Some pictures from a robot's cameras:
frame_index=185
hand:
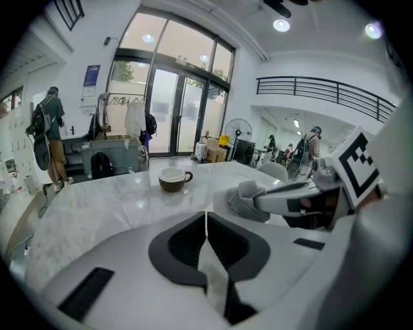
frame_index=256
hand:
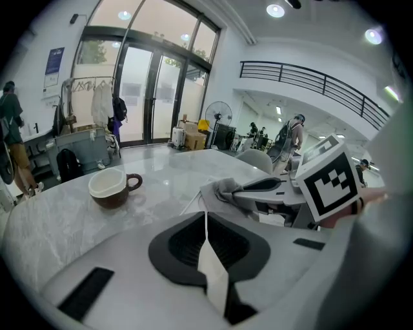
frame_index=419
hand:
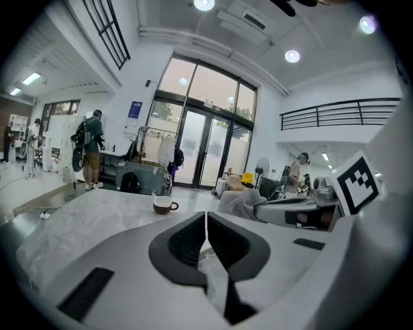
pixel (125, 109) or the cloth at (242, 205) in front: the cloth at (242, 205)
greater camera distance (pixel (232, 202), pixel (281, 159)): pixel (281, 159)
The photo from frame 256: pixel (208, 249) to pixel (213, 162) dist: 0.4 m
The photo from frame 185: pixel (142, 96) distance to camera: 1.6 m
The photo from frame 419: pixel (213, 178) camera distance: 3.2 m
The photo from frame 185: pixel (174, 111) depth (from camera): 2.3 m
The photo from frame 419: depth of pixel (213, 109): 2.8 m
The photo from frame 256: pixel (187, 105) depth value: 2.7 m
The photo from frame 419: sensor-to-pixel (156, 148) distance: 2.4 m
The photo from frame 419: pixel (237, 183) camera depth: 2.9 m
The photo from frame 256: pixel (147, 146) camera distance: 2.3 m
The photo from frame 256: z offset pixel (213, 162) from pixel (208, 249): 0.4 m
